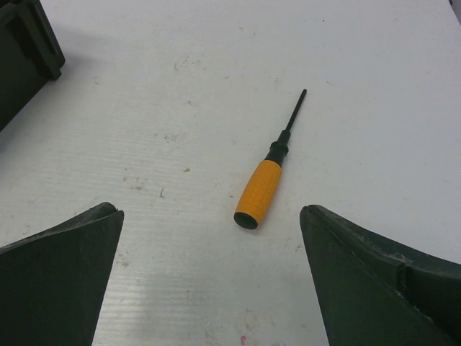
**Question:** If the gripper is at the image centre, which way, right or left, must it move in the image to reach the thin dark metal shaft?
**Answer:** Right

**Question:** Which vertical edge of the frame is not the closest one to the thin dark metal shaft, left or right?
**Answer:** Left

